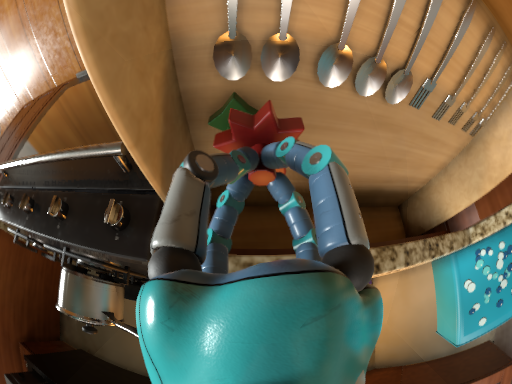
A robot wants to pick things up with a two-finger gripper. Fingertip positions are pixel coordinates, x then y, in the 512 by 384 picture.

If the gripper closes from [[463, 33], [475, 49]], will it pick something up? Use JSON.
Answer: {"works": false, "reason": "misses"}

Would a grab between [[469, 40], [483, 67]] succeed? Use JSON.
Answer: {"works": true}

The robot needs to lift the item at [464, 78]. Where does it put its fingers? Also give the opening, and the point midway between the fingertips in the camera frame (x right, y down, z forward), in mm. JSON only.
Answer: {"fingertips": [[469, 51], [480, 64]], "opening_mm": 40, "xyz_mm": [290, -176, 83]}

